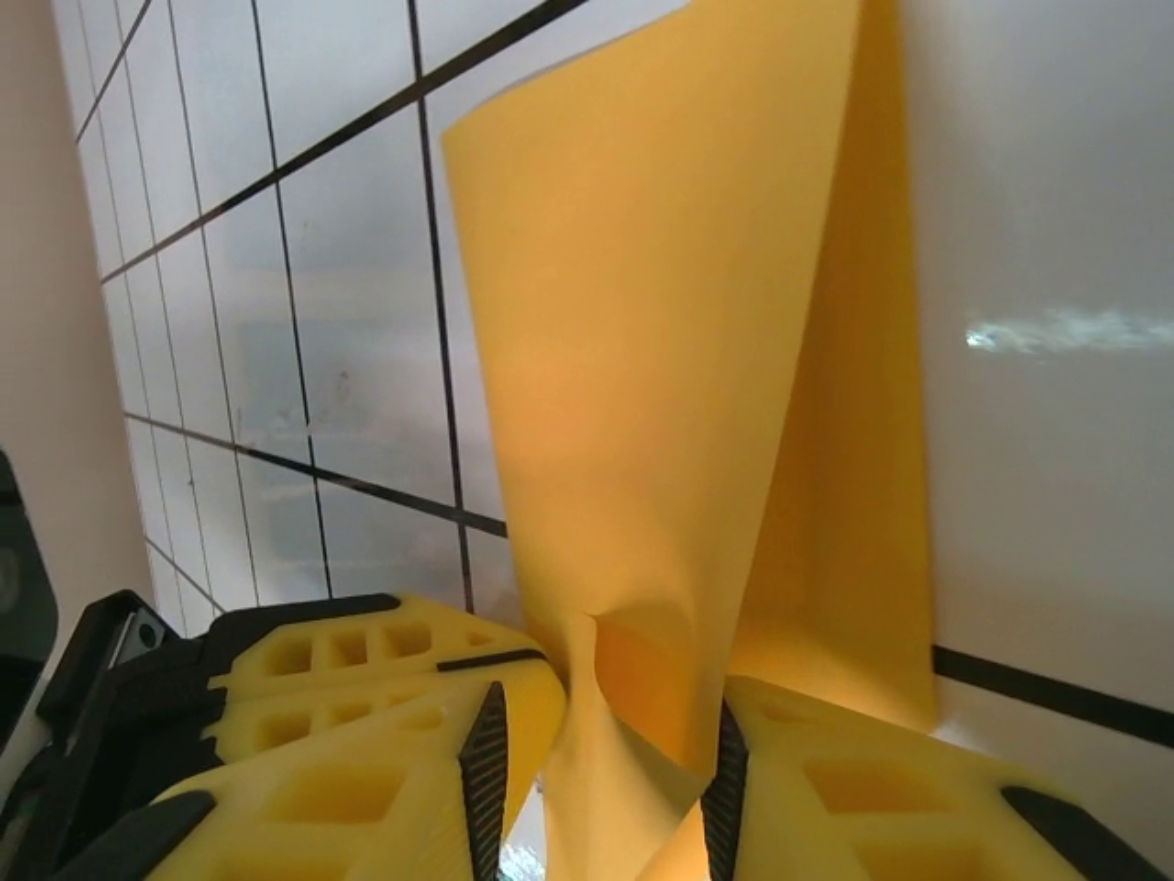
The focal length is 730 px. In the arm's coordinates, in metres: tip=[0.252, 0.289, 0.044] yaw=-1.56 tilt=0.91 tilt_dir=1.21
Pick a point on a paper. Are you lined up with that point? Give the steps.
Paper: at (661, 368)
Spot straight below the gripper: (756, 643)
Error right in the picture ≈ -0.020 m
Error up in the picture ≈ 0.042 m
Picture right, in the arm's axes = (cos(yaw), sin(yaw)) = (cos(-1.56), sin(-1.56)) = (0.011, -1.000)
Picture up, in the arm's axes = (-sin(yaw), cos(yaw)) = (1.000, 0.011)
Move = error right × picture right + error up × picture up = -0.020 × (0.011, -1.000) + 0.042 × (1.000, 0.011) = (0.042, 0.020) m
Goal = tip + move = (0.252, 0.289) + (0.042, 0.020) = (0.294, 0.309) m
Distance to move = √(0.042² + 0.020²) = 0.047 m
Lined up (within 0.02 m)? 0.047 ≥ 0.02, so no
